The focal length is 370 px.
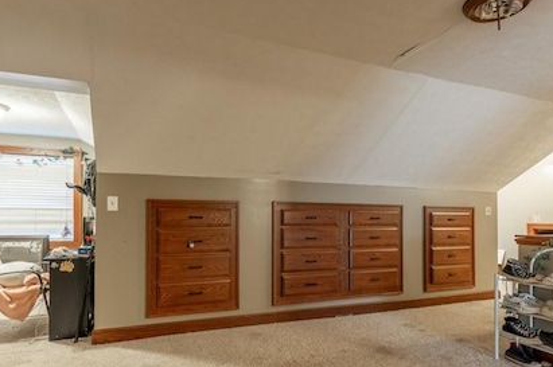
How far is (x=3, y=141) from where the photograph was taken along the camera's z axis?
5.32m

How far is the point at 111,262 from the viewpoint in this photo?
315 cm

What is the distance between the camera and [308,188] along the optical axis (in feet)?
12.8

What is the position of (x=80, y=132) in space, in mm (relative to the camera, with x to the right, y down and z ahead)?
(-2532, -644, 4890)

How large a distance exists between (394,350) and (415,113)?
2.02 meters

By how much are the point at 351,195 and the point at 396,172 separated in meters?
0.54

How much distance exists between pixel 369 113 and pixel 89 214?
4193mm

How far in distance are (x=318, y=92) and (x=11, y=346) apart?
3.19 meters

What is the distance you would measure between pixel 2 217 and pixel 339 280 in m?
4.79

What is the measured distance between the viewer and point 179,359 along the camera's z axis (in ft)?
8.81

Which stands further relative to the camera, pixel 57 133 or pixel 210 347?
pixel 57 133

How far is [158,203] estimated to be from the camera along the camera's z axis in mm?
3311

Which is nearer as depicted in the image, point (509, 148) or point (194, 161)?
point (194, 161)

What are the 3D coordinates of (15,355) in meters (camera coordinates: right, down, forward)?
(-1.97, 1.30, 2.76)

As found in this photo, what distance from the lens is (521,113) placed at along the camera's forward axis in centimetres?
362

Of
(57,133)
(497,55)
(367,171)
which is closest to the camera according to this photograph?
(497,55)

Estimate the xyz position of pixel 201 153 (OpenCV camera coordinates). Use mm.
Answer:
(-657, -248, 3288)

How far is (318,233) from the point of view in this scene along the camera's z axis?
3.89m

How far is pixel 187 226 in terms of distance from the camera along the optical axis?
3.41 metres

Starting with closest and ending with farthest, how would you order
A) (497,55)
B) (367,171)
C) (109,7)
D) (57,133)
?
(109,7) → (497,55) → (367,171) → (57,133)

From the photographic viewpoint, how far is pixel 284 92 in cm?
288

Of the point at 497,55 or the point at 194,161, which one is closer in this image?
the point at 497,55

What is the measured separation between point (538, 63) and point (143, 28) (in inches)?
106
